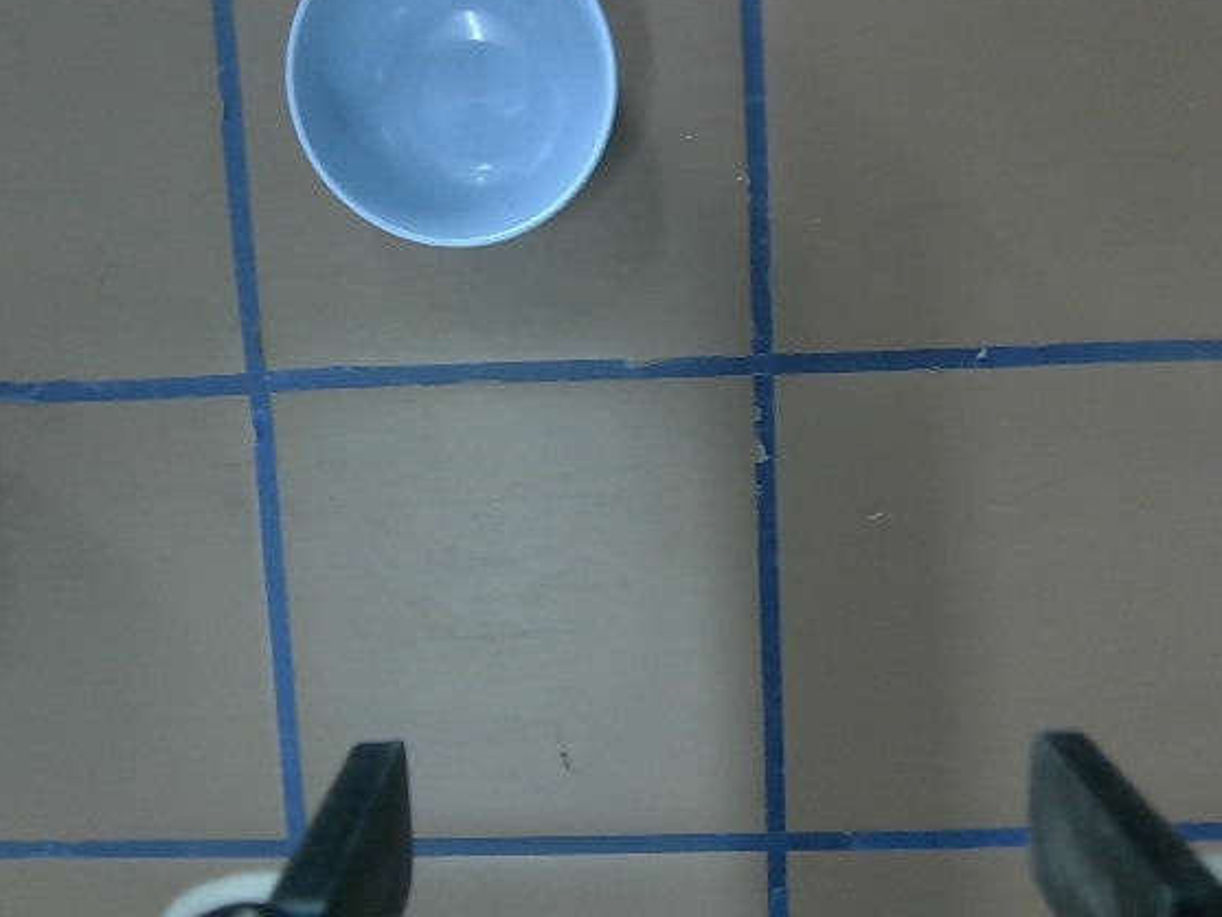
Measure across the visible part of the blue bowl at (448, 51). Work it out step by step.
Real size: about 13.5 cm
Opposite edges: (286, 75), (615, 75)
Size in the image = 615 - 286 = 329 px
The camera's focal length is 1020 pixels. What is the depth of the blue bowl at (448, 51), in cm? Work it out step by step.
Distance from the camera = focal length * real size / size in the image = 1020 * 13.5 / 329 = 41.9 cm
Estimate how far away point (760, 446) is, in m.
0.484
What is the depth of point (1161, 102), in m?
0.458
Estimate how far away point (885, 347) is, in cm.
47.6
